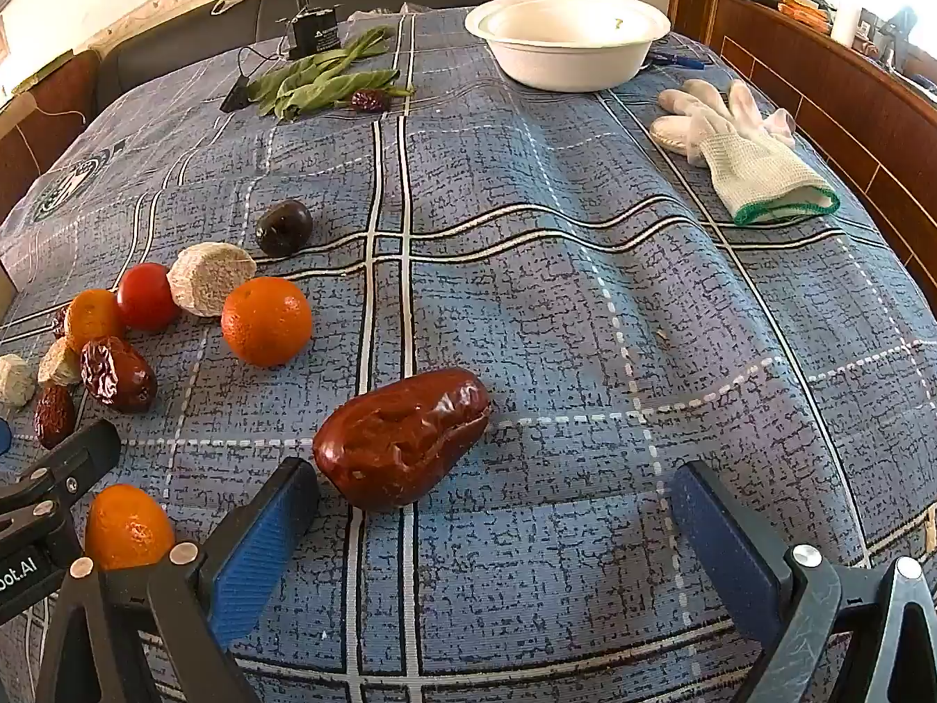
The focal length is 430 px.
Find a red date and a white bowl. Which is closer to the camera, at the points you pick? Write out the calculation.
Red date: pixel (394, 441), depth: about 9.4 cm
White bowl: pixel (514, 23), depth: about 27.6 cm
Compare the depths: 9.4 < 27.6
Closer: red date
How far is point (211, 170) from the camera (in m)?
0.213
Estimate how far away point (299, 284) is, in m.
0.157
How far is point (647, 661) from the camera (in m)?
0.079
